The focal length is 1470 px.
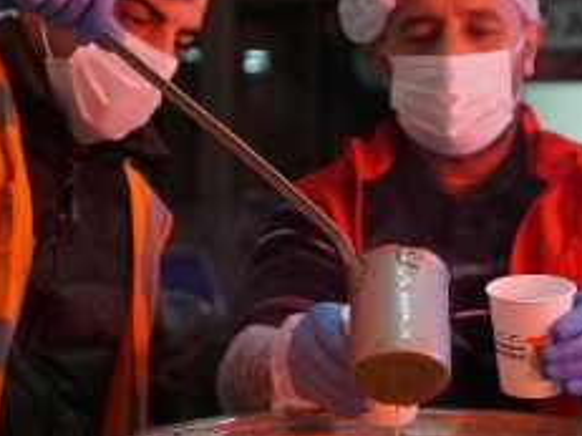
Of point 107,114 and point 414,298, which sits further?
point 107,114

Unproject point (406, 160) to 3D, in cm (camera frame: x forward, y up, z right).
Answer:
(220, 9, 17)

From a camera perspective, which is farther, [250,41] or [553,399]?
[250,41]

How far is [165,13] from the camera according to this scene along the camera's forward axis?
79.2 inches

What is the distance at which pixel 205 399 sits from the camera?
227 cm

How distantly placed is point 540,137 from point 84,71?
69 cm

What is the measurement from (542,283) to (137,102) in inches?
24.9

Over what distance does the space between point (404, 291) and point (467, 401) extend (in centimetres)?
62

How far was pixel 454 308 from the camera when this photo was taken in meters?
2.03

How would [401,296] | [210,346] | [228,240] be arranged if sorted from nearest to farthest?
[401,296], [210,346], [228,240]

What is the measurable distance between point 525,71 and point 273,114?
8907mm

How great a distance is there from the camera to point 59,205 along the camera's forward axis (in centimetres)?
196

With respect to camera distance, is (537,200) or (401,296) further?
(537,200)

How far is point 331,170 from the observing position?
7.25ft

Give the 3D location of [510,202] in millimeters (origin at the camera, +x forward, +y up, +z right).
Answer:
(2095, 21, 312)

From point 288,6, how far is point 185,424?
9725 millimetres

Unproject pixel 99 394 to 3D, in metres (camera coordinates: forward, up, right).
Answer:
(2.01, -0.24, -0.26)

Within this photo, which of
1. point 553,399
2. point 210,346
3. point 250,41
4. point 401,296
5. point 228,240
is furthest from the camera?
point 250,41

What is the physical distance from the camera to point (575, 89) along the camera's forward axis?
10.3 meters

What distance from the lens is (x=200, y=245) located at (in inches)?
242

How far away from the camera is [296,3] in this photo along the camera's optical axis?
1102 centimetres

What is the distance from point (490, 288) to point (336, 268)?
1.28 ft

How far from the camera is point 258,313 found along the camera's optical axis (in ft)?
6.71
